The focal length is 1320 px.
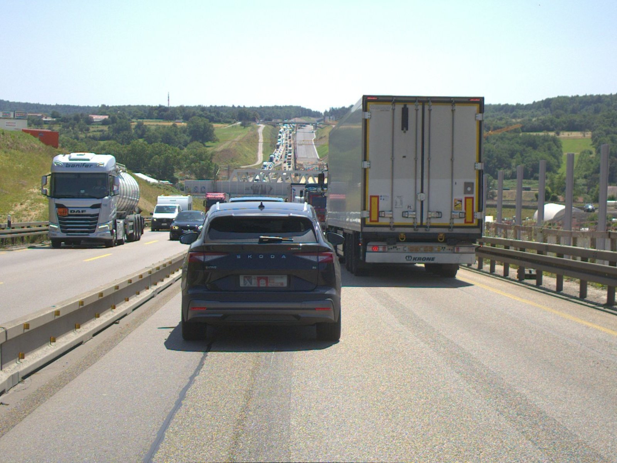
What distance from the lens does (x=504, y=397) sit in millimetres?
11049

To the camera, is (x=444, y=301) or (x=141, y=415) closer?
(x=141, y=415)

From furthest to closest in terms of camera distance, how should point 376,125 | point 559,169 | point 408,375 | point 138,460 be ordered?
point 559,169 > point 376,125 > point 408,375 > point 138,460

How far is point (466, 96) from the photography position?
2776 centimetres

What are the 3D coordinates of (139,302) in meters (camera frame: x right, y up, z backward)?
(-2.45, -1.02, -19.11)

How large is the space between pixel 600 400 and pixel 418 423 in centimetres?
209

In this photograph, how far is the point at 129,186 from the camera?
52.3 meters

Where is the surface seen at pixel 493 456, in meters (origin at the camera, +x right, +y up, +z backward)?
(1.16, -1.41, -8.34)

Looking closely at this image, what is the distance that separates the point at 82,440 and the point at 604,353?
7567mm

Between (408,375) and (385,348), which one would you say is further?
(385,348)

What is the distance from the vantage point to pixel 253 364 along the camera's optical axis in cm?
1322

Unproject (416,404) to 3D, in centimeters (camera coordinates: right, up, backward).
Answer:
(86, -137, -1061)

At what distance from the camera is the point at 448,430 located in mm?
9244

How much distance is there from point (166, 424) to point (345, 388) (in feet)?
7.74

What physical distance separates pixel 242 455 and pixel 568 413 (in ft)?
9.96

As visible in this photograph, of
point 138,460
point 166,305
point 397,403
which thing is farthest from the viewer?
point 166,305

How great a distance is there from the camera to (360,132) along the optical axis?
32.5 metres

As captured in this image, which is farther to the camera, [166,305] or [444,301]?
[444,301]

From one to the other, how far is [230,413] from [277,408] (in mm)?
436

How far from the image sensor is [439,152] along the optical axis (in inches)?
1093

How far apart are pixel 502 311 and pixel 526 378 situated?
854 cm

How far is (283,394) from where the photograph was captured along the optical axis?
1098cm

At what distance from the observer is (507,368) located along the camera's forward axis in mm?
13041
